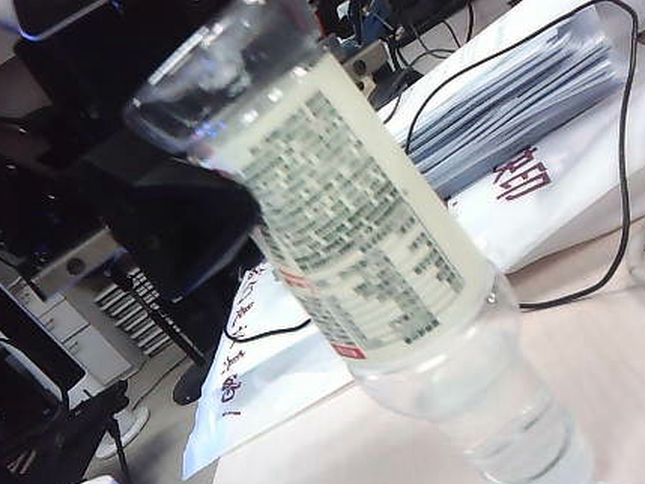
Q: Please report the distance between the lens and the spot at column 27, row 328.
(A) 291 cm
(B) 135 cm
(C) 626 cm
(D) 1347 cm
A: A
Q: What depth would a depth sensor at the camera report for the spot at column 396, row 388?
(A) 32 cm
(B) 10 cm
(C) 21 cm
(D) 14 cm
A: C
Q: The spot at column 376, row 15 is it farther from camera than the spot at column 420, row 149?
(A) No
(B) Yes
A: B
